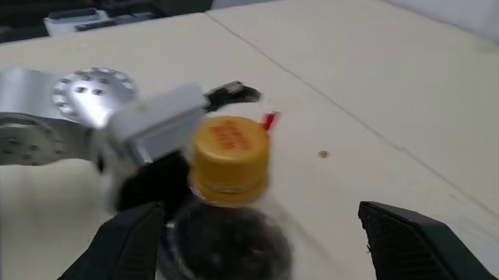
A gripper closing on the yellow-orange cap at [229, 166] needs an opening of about 3 cm.
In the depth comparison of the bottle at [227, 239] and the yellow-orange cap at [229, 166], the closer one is the yellow-orange cap.
